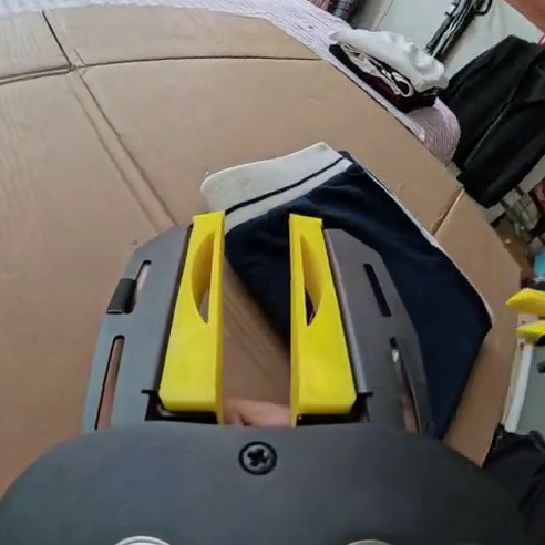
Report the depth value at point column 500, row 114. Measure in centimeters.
Looks like 159.0 centimeters.

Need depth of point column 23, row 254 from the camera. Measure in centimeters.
Roughly 24.2 centimeters.

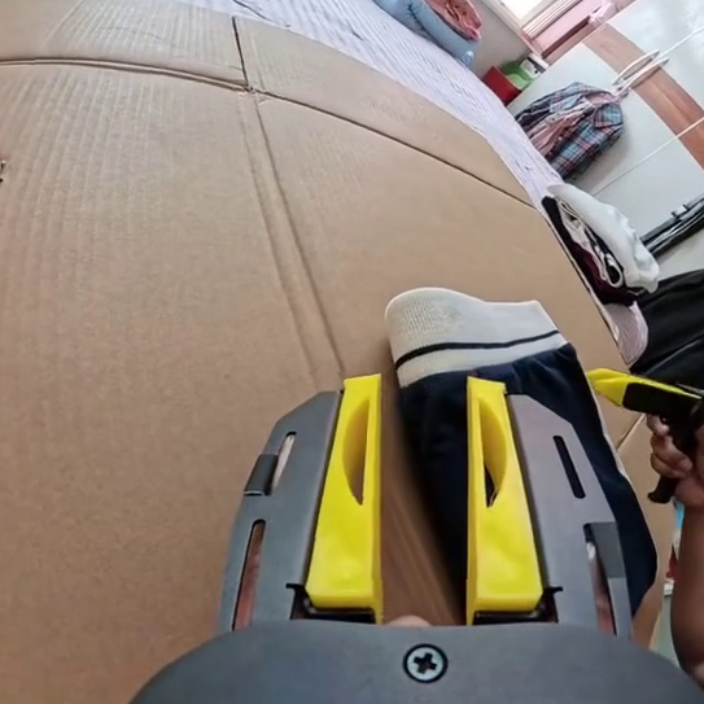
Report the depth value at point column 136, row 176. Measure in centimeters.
Looks like 24.6 centimeters.

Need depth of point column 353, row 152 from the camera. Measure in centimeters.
Roughly 43.6 centimeters.

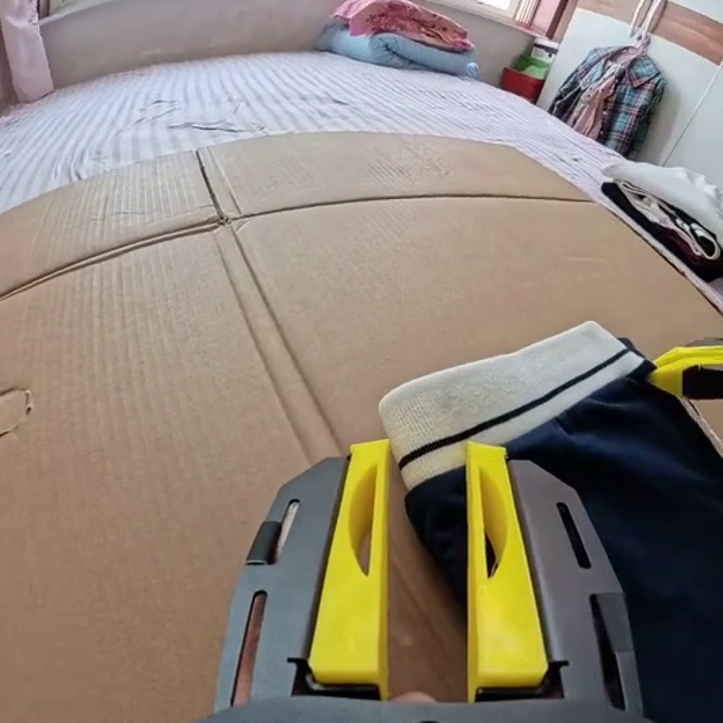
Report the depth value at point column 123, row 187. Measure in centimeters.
Looks like 52.8 centimeters.

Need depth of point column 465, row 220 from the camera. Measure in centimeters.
Roughly 54.6 centimeters.

